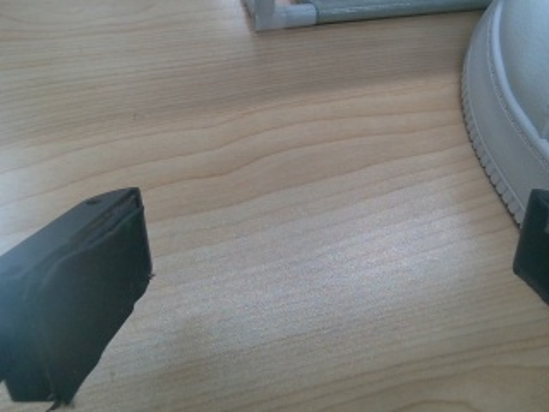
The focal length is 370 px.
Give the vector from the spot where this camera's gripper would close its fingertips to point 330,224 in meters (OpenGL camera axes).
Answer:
(0.008, -0.012, -0.041)

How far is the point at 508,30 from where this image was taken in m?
0.162

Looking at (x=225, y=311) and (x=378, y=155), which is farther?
(x=378, y=155)

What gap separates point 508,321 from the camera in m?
0.128

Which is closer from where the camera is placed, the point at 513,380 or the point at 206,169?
the point at 513,380

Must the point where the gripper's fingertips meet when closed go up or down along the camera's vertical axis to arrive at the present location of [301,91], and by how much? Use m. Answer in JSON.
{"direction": "up", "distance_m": 0.053}

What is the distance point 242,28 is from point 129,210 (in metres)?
0.163

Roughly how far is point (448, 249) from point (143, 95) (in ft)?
0.504

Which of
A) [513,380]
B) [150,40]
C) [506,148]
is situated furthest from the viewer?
[150,40]

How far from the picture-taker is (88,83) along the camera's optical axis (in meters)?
0.185

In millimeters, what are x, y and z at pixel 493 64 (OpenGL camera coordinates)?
(101, 66, -163)

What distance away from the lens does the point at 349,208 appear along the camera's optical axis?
152mm

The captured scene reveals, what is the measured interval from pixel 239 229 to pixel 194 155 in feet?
0.135

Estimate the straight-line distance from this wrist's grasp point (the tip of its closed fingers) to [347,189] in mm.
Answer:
52

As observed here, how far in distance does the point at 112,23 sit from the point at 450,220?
20.1 centimetres

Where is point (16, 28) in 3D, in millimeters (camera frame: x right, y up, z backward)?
(-132, 91, -203)

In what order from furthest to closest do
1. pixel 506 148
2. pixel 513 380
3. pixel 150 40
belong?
pixel 150 40 > pixel 506 148 > pixel 513 380

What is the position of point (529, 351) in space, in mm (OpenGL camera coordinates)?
(90, -51, -123)

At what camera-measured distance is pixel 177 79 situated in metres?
0.188

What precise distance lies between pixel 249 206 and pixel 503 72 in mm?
127

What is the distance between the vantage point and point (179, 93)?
0.183 meters

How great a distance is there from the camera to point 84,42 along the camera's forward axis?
0.200m

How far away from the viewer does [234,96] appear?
0.183m

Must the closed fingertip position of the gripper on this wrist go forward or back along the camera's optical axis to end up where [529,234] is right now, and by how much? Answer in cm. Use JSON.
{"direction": "back", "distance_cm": 2.7}

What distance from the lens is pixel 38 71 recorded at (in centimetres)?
18.8

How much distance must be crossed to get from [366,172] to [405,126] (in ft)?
0.121

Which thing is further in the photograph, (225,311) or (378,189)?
(378,189)
